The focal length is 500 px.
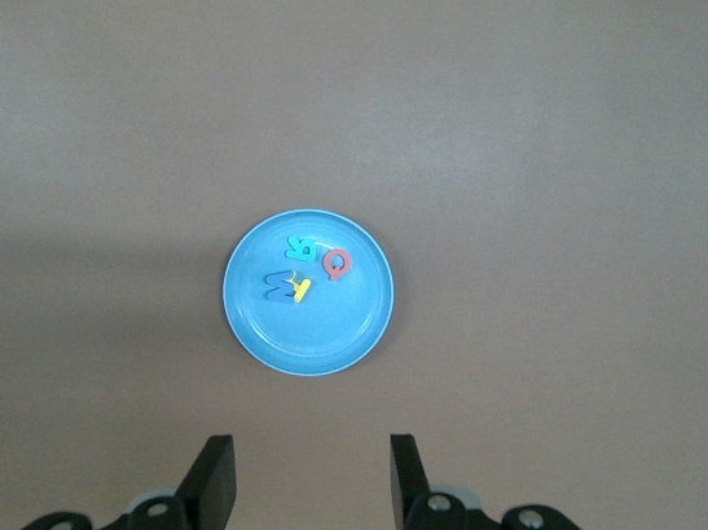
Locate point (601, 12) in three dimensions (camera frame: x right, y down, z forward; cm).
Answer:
(27.8, -28.5, 56.8)

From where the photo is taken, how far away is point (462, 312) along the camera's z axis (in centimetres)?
61.2

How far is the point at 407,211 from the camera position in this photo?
1.945ft

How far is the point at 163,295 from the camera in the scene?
59.8cm

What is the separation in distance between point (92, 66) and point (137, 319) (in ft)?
0.972

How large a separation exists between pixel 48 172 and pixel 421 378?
507 millimetres

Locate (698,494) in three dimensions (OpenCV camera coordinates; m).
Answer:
(0.452, 0.302, 0.655)

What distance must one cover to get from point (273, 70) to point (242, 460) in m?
0.478

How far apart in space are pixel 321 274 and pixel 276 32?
0.278 m

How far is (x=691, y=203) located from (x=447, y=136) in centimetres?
30.5

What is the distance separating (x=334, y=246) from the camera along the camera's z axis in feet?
1.935

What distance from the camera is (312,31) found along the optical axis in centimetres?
56.2

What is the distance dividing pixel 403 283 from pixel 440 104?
0.698 ft

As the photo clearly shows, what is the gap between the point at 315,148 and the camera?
1.901ft

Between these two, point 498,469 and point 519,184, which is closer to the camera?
point 519,184

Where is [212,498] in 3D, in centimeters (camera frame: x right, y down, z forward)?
(-3.7, 6.1, 12.8)

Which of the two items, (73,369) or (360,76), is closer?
(360,76)

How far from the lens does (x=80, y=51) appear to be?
557 millimetres

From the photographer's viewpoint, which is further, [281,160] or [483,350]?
[483,350]

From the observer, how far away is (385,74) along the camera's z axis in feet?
1.871

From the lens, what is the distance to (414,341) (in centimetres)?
61.5
